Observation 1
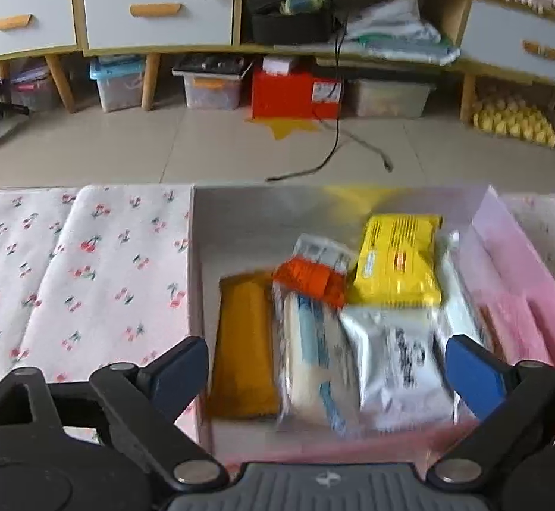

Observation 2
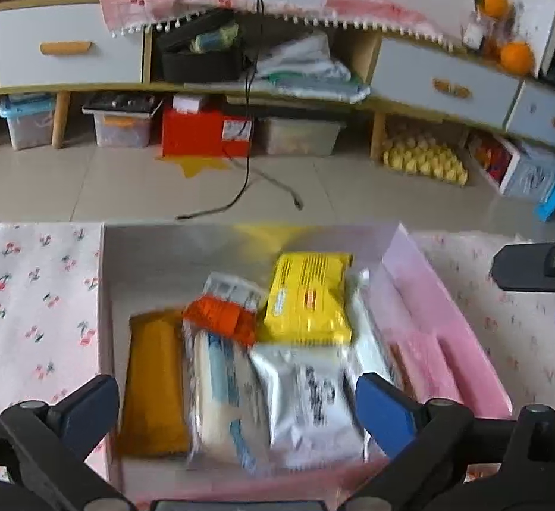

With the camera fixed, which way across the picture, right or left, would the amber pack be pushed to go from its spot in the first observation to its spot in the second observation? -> left
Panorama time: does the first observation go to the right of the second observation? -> no
